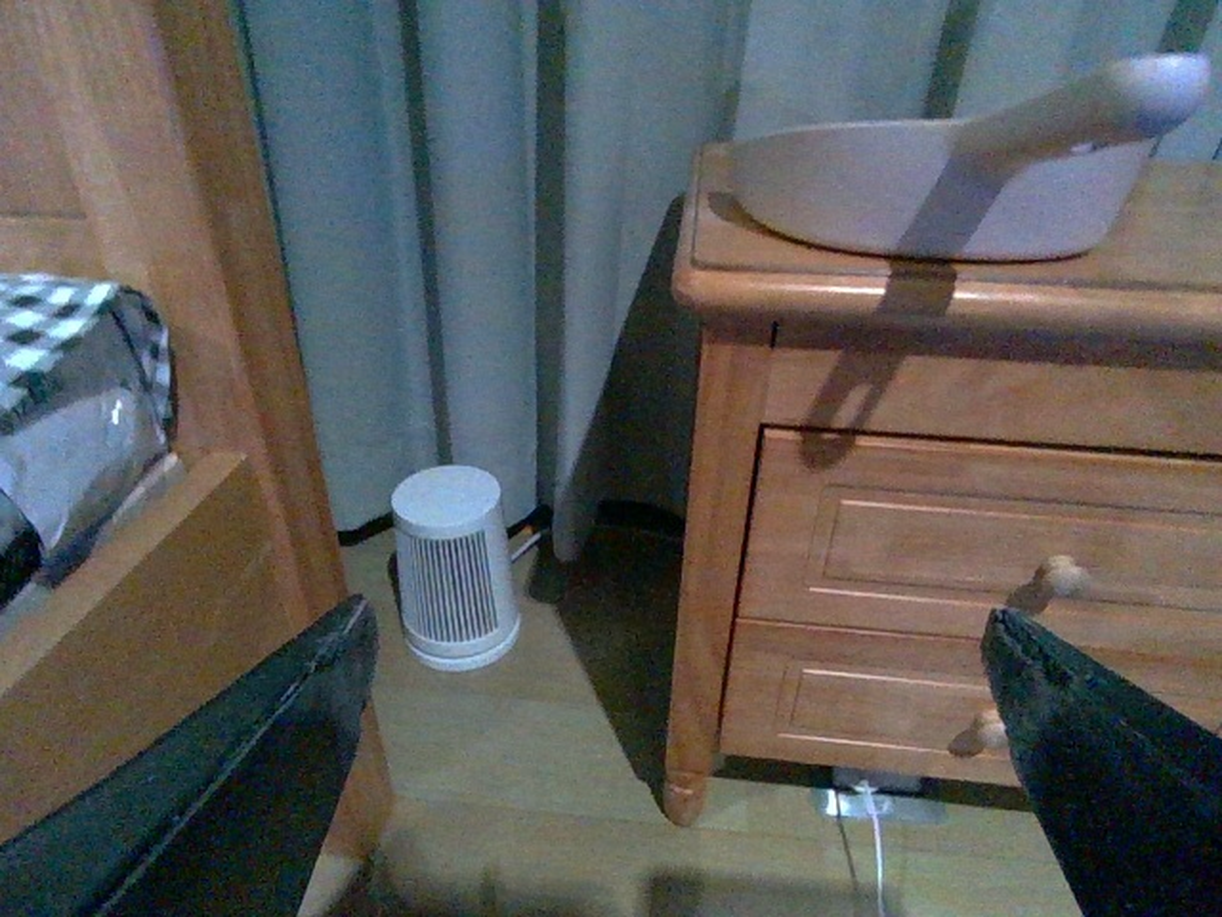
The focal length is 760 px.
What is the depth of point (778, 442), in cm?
44.3
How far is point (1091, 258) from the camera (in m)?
0.414
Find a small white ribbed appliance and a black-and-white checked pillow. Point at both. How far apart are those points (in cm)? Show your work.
Small white ribbed appliance: at (455, 570), depth: about 78.1 cm
Black-and-white checked pillow: at (42, 327), depth: about 33.4 cm
Offset in the image plane: about 19.1 cm
Depth offset = 78.1 - 33.4 = 44.7 cm
Distance = sqrt(offset in the image plane^2 + depth offset^2) = sqrt(19.1^2 + 44.7^2) = 48.6 cm
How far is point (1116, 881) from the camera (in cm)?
7.9
